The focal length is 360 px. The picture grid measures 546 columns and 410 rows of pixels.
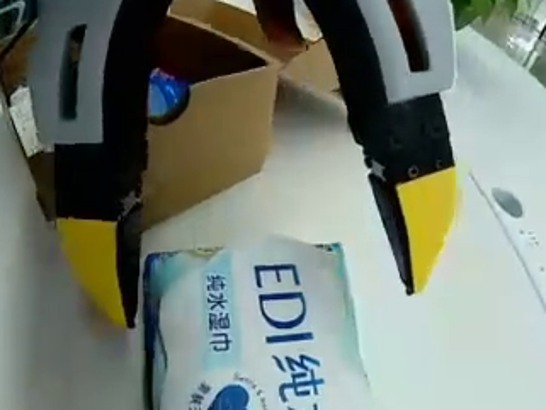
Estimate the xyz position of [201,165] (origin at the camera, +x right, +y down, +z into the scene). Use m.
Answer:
(-0.045, -0.026, 0.227)

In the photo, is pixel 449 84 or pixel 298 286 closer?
pixel 449 84

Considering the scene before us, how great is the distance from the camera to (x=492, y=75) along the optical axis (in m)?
0.63

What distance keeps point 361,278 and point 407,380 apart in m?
0.07

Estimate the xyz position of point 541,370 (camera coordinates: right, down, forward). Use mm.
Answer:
(199, 106, 189)

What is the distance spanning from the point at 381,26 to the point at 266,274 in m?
0.10

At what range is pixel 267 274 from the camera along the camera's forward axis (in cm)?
14.0

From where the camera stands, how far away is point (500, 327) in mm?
209

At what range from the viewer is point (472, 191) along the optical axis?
31.1 centimetres

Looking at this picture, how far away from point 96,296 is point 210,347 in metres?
0.04

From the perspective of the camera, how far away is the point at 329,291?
13.8cm

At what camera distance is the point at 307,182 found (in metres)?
0.28

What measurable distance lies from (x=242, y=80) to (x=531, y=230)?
0.982 feet

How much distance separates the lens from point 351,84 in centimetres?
9.5

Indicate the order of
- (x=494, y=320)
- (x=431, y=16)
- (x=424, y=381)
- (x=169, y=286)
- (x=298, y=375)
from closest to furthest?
(x=431, y=16) < (x=298, y=375) < (x=169, y=286) < (x=424, y=381) < (x=494, y=320)

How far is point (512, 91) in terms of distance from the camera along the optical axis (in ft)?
1.98

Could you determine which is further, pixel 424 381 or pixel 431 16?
pixel 424 381

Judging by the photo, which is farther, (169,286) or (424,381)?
(424,381)

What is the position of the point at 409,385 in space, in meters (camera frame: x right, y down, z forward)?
(0.078, 0.099, 0.174)

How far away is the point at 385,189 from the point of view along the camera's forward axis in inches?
4.01

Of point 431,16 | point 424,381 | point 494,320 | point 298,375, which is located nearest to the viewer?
point 431,16

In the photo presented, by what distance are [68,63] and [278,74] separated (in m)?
0.15

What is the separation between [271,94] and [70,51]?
0.16 meters
